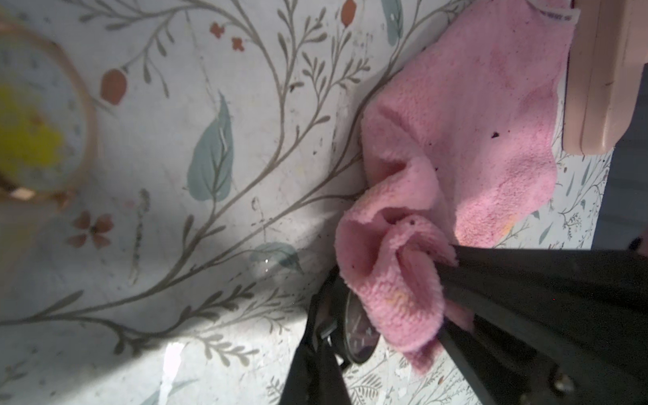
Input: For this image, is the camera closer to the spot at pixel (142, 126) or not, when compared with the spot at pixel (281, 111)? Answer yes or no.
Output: yes
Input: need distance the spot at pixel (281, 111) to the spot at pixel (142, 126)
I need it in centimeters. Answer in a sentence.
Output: The vector from the spot at pixel (281, 111) to the spot at pixel (142, 126) has a length of 4.5 centimetres.
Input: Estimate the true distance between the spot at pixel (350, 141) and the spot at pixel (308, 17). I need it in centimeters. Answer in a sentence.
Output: A string stretched from the spot at pixel (350, 141) to the spot at pixel (308, 17) would measure 4.7 centimetres.
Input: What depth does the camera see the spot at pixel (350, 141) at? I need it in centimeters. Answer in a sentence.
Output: The z-distance from the camera to the spot at pixel (350, 141) is 12.0 centimetres.
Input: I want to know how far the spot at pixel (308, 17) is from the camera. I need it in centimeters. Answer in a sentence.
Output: The depth of the spot at pixel (308, 17) is 9.7 centimetres.
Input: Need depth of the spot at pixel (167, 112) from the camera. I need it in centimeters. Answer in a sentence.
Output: The estimated depth of the spot at pixel (167, 112) from the camera is 7.8 centimetres.
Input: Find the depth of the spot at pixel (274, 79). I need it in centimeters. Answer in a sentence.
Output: The scene depth at the spot at pixel (274, 79) is 9.5 centimetres.
